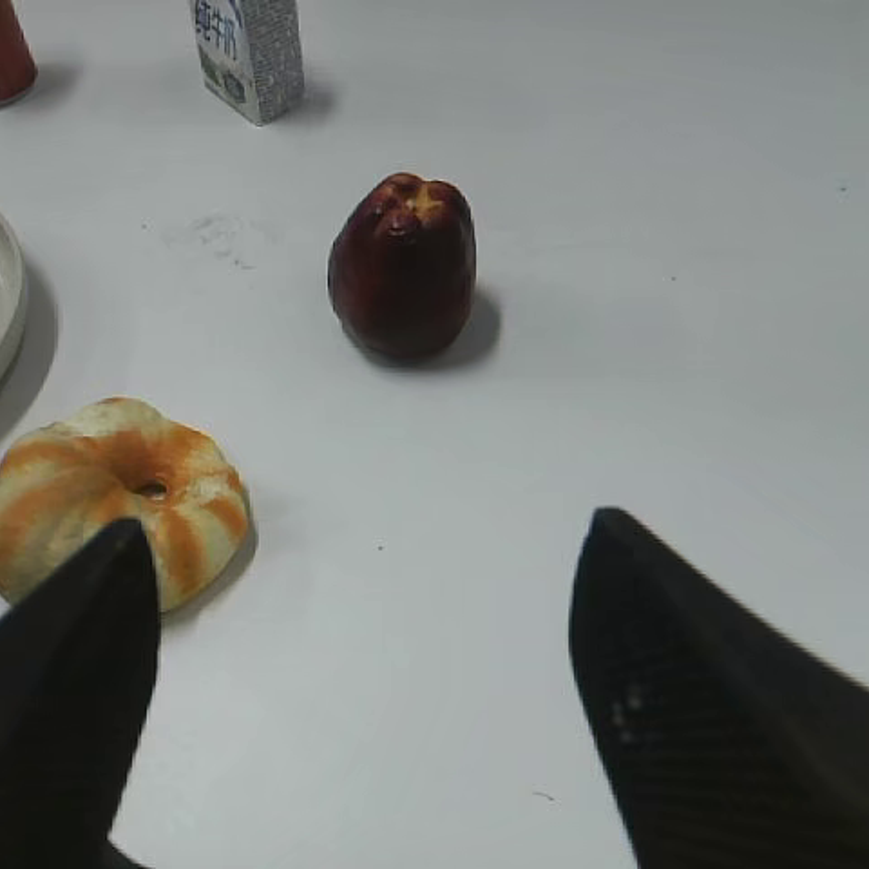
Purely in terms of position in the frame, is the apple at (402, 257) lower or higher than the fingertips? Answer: Higher
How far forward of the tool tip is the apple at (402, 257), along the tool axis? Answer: Around 276 mm
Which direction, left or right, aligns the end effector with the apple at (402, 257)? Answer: Right
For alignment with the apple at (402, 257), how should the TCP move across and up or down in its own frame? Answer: Right: 20 mm / down: 29 mm
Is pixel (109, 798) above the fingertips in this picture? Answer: No
